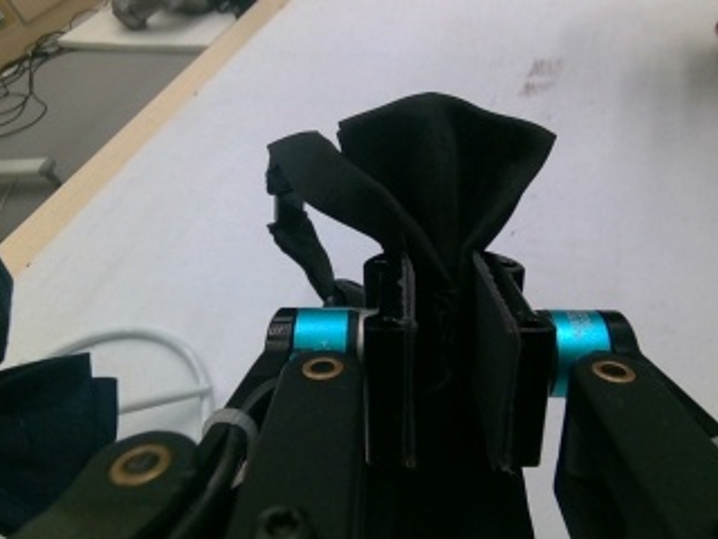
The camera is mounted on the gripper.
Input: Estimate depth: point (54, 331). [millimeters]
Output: 298 millimeters.
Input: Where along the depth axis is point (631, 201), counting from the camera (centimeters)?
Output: 26.7 centimeters.
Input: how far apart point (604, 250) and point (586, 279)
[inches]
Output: 0.9 inches.
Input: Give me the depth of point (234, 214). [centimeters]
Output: 33.1 centimeters.
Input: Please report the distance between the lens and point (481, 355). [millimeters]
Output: 84 millimeters.
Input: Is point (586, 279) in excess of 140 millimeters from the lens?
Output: Yes.
